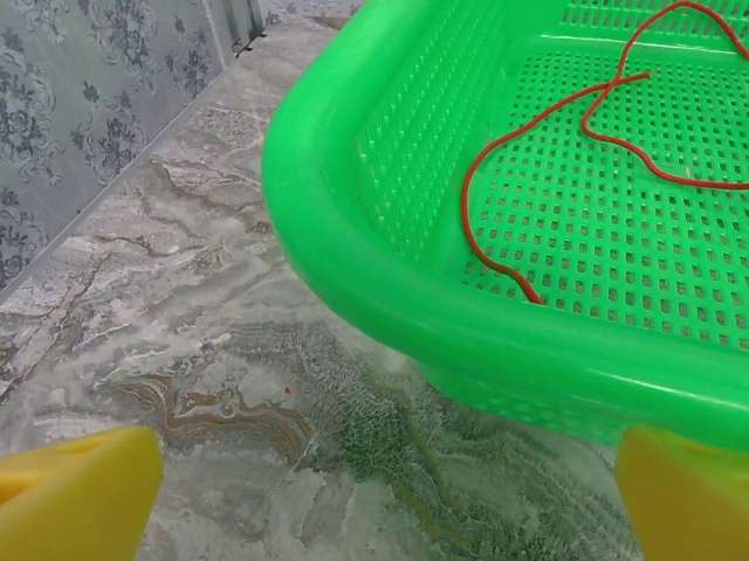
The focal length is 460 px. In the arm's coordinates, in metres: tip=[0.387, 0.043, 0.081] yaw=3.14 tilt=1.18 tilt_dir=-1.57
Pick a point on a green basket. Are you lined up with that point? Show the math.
Green basket: pixel (351, 234)
Going straight down, the gripper lands at: (391, 534)
Error right in the picture: about -0.007 m
Error up in the picture: about 0.035 m
Picture right, in the arm's axes = (cos(yaw), sin(yaw)) = (cos(3.14), sin(3.14)) = (-1.000, 0.002)
Picture up, in the arm's axes = (-sin(yaw), cos(yaw)) = (-0.002, -1.000)
Move = error right * picture right + error up * picture up = -0.007 * (-1.000, 0.002) + 0.035 * (-0.002, -1.000) = (0.007, -0.035) m
Goal = tip + move = (0.387, 0.043) + (0.007, -0.035) = (0.394, 0.008) m
Distance to move = sqrt(0.007^2 + (-0.035)^2) = 0.036 m
Lined up (within 0.02 m)? 0.036 >= 0.02, so no
